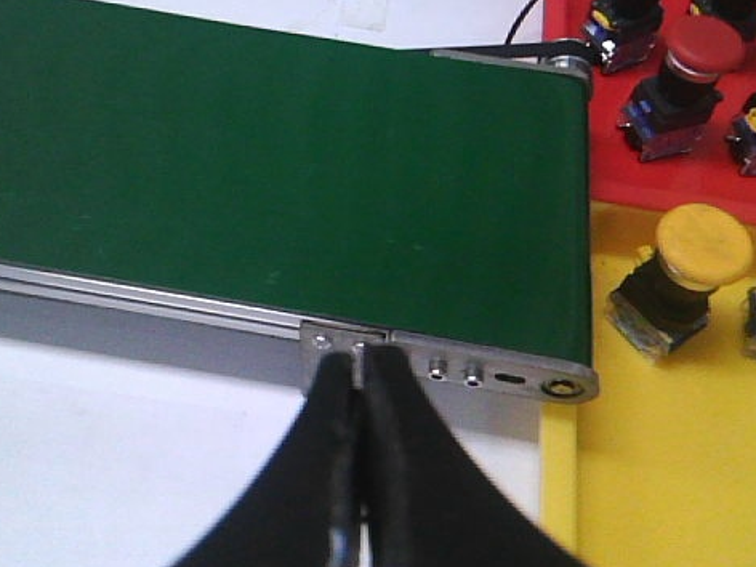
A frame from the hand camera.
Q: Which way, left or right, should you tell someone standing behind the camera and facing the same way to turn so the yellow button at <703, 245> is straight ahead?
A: right
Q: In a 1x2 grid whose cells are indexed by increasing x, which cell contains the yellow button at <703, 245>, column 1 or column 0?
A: column 1
